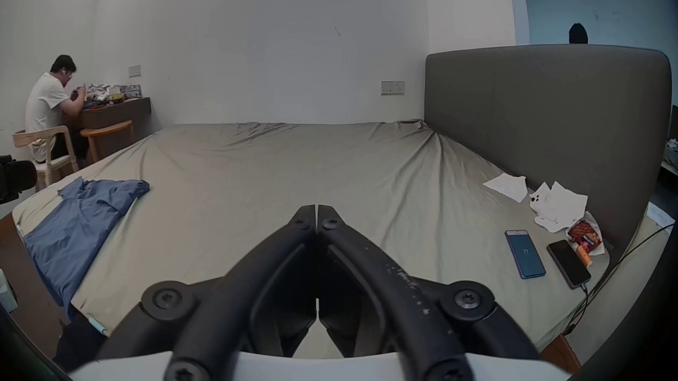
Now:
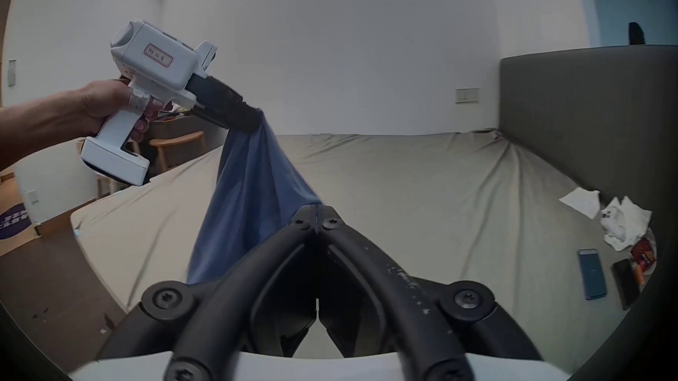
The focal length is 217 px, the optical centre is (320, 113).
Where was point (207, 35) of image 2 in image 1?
[144, 19]
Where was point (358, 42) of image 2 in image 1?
[288, 32]
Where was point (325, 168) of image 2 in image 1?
[248, 155]
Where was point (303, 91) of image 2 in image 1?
[231, 79]
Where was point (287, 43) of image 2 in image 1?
[218, 30]
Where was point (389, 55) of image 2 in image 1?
[318, 47]
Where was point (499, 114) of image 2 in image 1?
[424, 106]
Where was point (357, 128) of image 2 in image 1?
[284, 117]
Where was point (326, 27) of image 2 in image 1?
[258, 16]
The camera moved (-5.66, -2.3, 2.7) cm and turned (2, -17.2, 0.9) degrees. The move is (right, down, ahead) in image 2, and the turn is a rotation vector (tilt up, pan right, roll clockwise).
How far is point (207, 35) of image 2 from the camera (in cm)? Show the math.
Match in image 1: (144, 19)
Lens distortion: too large to triangulate
Depth by eye ≈ 180.1 cm
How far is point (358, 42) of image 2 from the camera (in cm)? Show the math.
Match in image 1: (288, 32)
Lens distortion: small
Without the rotation = (288, 32) rotated by (-2, 17.2, -0.9) degrees = (352, 41)
Shift in x = 352 - 358 = -6 px, too small to triangulate
Depth by eye ≈ 142.5 cm
